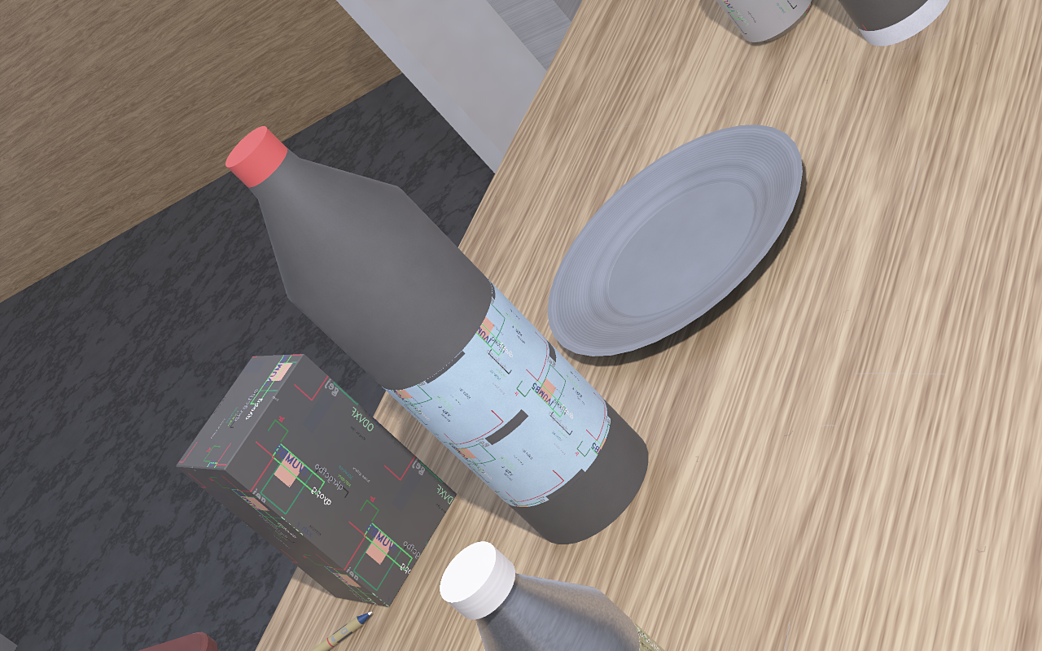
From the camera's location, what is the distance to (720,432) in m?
0.918

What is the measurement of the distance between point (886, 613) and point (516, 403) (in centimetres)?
24.4

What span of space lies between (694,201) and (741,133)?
6.0cm

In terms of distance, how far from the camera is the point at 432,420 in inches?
34.83

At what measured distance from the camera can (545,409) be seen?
88.9cm

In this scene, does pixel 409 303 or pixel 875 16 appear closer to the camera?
pixel 409 303

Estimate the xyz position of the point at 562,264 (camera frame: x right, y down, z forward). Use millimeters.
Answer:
(31, -45, 1147)

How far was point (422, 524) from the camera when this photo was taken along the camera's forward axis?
1042 mm

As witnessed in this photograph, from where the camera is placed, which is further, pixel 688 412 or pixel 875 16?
pixel 875 16

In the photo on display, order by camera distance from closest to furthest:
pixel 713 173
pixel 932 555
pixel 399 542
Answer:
pixel 932 555
pixel 399 542
pixel 713 173

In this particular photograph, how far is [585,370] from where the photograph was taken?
3.481ft

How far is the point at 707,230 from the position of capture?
1072mm

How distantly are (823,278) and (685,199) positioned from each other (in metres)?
0.189

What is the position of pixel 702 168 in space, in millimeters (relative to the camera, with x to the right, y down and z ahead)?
(133, -115, 1123)

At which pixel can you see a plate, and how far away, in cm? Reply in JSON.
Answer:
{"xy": [675, 240], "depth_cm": 109.1}

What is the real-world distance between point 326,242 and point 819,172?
0.380m

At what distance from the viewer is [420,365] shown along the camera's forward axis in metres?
0.854

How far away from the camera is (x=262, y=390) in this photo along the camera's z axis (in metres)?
0.991
